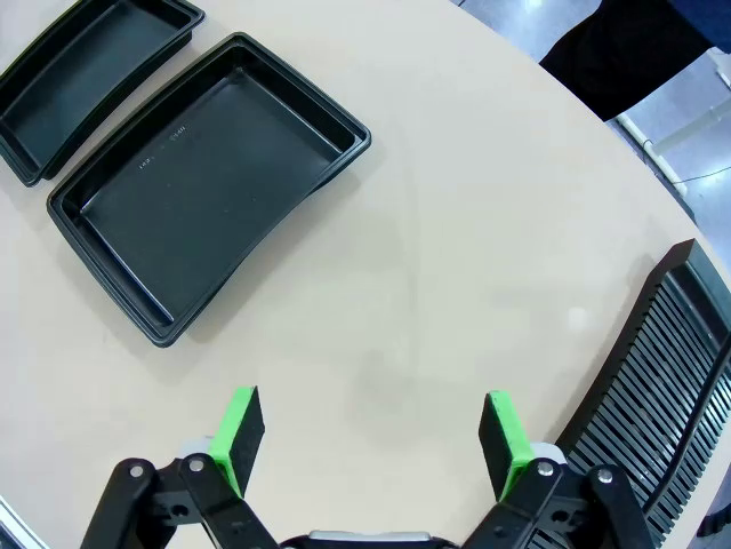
the point at <530, 391> camera distance: 28.0 centimeters
the point at <205, 106> z distance from camera: 27.1 centimeters
camera depth of the point at <364, 528>: 24.8 centimeters
the point at <313, 197> depth from viewpoint: 27.7 centimeters
the point at <705, 264> distance from lens: 27.3 centimeters
the point at <660, 221> camera range: 32.7 centimeters
the point at <530, 391> / the point at <313, 197> distance: 21.1 centimeters
spatial distance the point at <705, 264> to the point at <660, 221>: 7.1 centimeters
